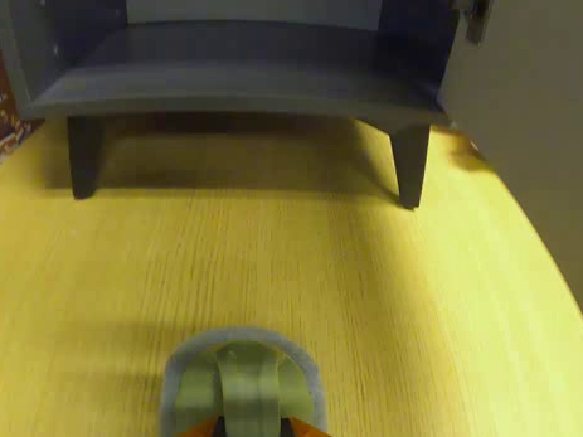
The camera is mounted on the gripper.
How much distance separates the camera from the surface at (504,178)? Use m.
0.223 meters
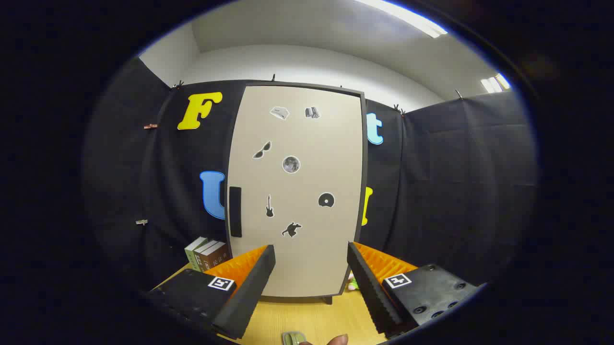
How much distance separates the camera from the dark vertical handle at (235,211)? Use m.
0.367 meters
